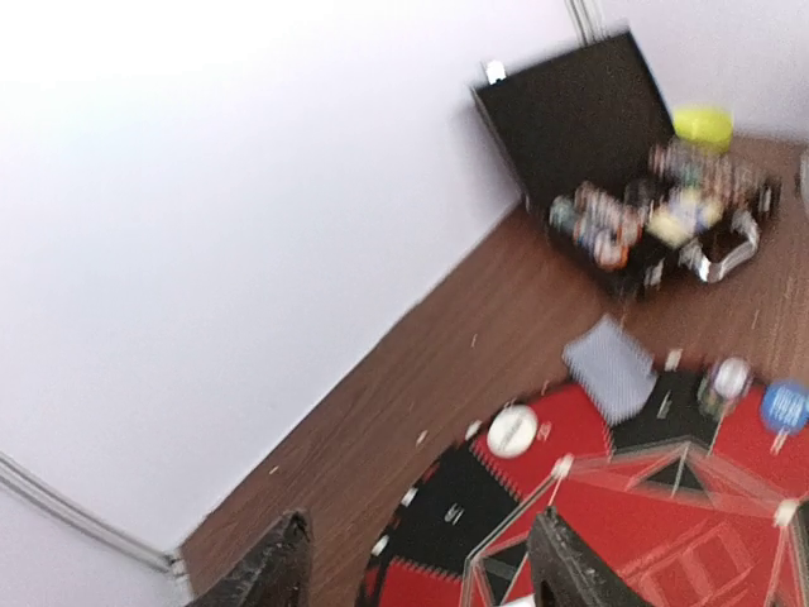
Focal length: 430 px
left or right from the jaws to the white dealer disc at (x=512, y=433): Right.
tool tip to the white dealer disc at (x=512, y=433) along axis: 10 in.
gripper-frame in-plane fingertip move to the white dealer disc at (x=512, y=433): Right by 3 in; down by 7 in.
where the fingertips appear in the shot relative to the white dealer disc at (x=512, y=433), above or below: Below.
